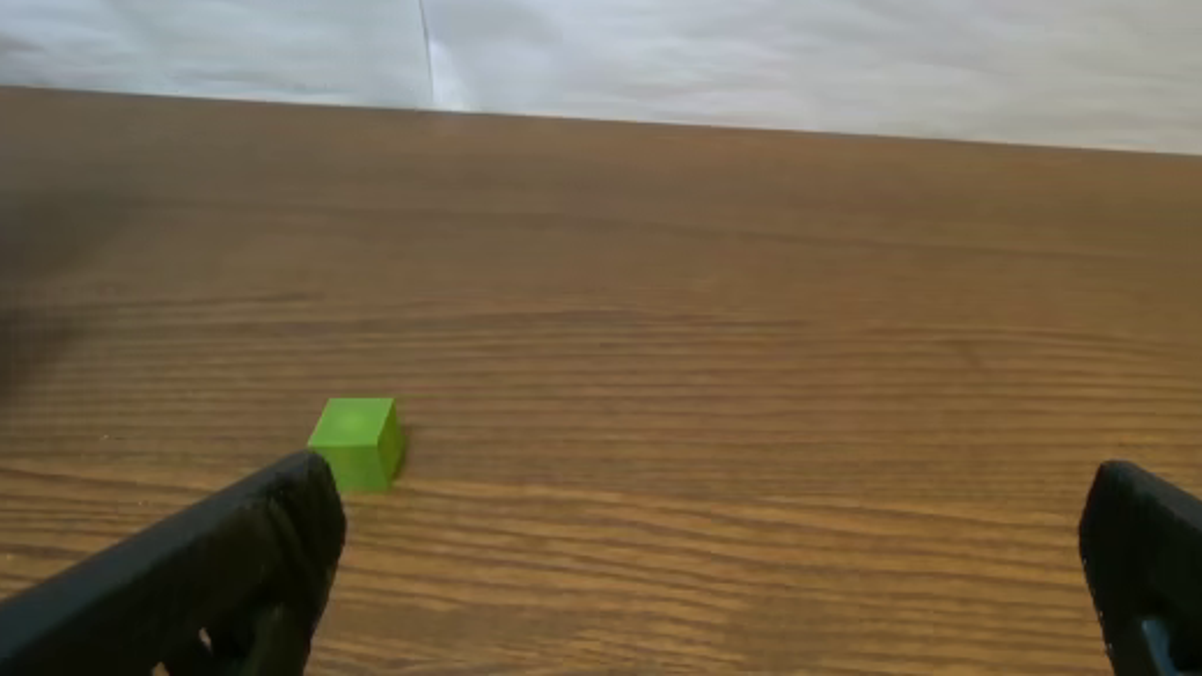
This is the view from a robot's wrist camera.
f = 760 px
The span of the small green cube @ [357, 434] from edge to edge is 3.4 cm.
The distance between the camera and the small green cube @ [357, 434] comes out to 29.3 cm.
